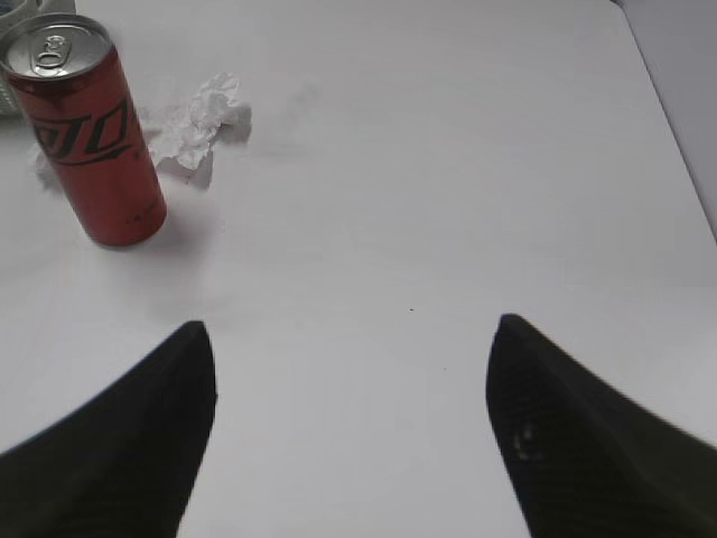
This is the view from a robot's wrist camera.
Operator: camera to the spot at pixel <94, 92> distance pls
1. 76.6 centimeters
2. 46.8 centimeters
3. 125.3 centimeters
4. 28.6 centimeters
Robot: 4
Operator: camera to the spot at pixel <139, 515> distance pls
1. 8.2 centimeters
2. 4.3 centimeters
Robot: 1
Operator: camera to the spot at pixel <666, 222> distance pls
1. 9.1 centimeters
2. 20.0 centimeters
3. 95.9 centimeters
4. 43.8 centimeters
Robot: 4
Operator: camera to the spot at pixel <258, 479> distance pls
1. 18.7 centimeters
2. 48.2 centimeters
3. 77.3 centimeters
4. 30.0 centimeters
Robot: 4
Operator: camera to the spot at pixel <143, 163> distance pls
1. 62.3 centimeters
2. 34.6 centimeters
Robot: 2
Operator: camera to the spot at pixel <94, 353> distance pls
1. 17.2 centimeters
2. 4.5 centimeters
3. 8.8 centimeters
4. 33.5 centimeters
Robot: 4
